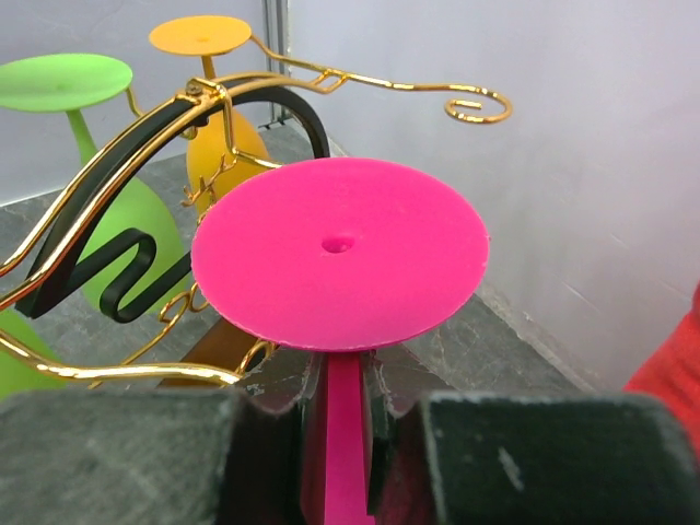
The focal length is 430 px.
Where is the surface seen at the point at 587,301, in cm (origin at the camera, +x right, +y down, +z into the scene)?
(21.7, 3.4, 38.6)

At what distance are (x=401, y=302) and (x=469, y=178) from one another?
394 mm

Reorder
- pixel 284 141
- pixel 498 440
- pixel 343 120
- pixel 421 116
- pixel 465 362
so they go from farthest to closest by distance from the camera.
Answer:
1. pixel 284 141
2. pixel 343 120
3. pixel 421 116
4. pixel 465 362
5. pixel 498 440

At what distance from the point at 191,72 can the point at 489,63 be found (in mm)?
485

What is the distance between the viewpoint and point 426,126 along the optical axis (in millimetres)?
486

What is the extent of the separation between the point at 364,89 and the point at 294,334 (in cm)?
53.7

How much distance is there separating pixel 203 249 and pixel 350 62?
0.536m

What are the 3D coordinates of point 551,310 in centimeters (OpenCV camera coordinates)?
(20.2, 4.6, 42.6)

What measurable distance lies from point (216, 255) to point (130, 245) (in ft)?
0.406

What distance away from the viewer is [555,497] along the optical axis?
1.18 inches

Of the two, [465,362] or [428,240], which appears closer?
[428,240]

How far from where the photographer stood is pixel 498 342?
0.463 meters

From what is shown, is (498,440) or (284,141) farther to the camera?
(284,141)

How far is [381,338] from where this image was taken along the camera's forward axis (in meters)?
0.086

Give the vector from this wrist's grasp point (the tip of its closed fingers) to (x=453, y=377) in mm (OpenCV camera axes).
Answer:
(107, 98, 281)

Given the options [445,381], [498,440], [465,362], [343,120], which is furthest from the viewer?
[343,120]

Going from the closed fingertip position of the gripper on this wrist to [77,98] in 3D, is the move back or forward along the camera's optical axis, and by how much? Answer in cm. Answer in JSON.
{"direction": "forward", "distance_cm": 7.6}

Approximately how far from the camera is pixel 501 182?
0.422 meters

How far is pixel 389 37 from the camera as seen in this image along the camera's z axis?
0.485 m

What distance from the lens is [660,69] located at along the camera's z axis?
27.9cm

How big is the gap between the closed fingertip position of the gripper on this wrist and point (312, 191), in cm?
4.6

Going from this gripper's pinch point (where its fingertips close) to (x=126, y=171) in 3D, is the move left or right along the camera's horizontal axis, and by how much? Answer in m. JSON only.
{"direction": "left", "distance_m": 0.088}

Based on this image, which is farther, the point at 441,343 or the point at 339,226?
the point at 441,343

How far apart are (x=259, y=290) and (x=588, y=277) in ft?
1.198

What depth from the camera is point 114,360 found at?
0.417 m

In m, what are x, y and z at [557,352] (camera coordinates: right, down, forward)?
(0.214, 0.092, 0.439)

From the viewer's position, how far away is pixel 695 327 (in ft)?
0.398
